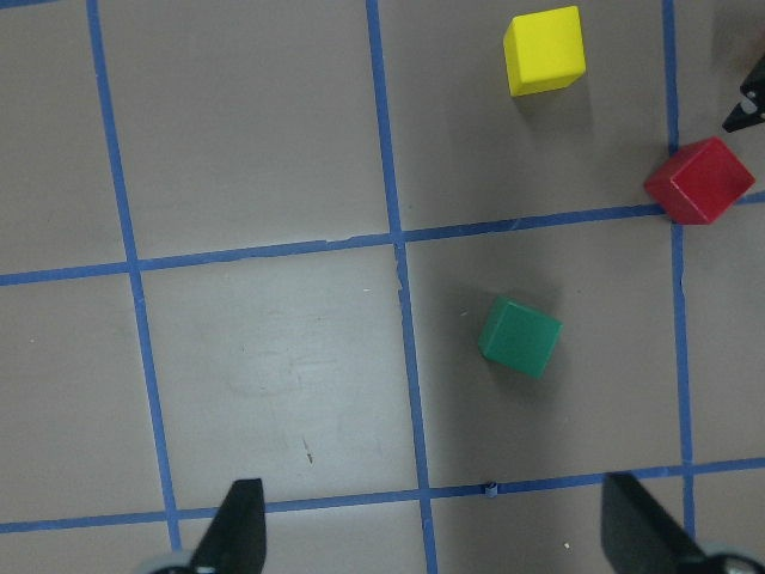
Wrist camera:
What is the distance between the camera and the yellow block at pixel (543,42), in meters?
Close to 0.417 m.

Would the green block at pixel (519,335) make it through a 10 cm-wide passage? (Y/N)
Y.

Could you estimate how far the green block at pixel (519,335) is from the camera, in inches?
It's roughly 17.4 in from the lens.

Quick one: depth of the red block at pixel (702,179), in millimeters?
That's 426 mm.

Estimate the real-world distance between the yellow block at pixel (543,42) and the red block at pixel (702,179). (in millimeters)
It's about 161 mm.

